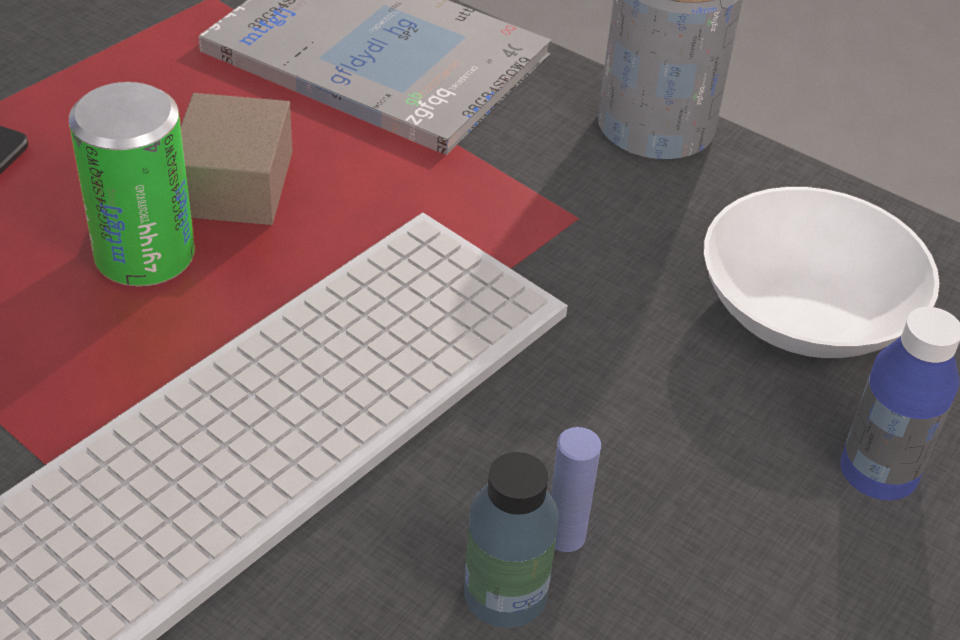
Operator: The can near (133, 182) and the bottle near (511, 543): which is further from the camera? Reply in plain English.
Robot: Comparing the can near (133, 182) with the bottle near (511, 543), the object at greater depth is the can.
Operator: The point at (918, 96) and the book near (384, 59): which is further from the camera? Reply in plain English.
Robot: Comparing the point at (918, 96) with the book near (384, 59), the object at greater depth is the point at (918, 96).
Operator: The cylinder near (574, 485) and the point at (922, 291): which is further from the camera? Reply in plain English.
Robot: Comparing the cylinder near (574, 485) with the point at (922, 291), the object at greater depth is the point at (922, 291).
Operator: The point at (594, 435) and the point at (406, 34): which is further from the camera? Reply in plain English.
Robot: Comparing the point at (594, 435) with the point at (406, 34), the object at greater depth is the point at (406, 34).
